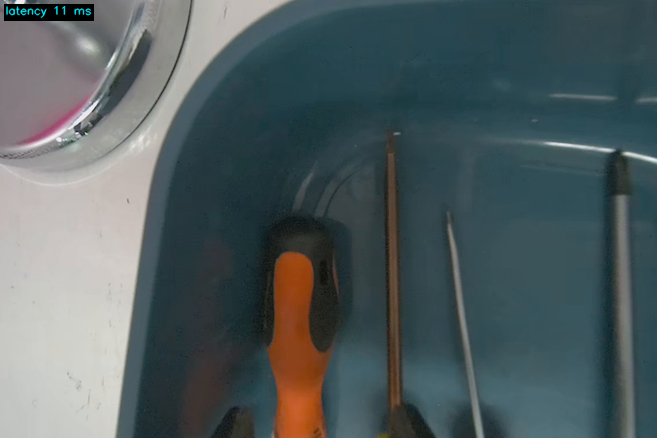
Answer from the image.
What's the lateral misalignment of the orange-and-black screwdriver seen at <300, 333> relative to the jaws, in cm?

Around 0.1 cm right.

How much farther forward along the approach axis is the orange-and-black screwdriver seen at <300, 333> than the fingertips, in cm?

Around 2.9 cm to go.

